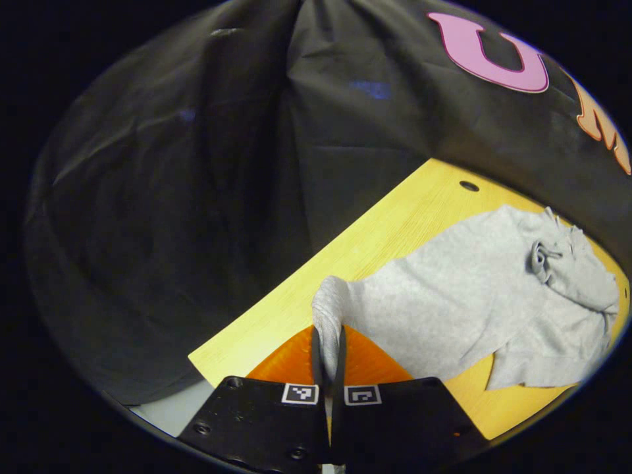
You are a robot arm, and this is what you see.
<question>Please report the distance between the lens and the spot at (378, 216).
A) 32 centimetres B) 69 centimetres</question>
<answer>A</answer>
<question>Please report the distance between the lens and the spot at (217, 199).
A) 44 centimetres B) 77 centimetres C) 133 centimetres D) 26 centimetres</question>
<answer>A</answer>
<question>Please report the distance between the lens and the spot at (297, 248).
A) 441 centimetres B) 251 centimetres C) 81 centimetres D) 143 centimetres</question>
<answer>C</answer>
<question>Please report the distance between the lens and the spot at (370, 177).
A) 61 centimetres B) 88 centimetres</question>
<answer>A</answer>
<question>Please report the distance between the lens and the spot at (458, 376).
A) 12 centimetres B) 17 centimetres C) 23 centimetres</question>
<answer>A</answer>
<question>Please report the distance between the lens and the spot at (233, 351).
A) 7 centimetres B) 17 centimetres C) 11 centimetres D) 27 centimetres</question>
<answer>B</answer>
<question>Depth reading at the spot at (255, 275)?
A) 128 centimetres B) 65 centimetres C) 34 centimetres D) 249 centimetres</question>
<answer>B</answer>
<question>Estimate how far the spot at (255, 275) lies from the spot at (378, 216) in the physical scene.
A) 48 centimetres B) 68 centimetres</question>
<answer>A</answer>
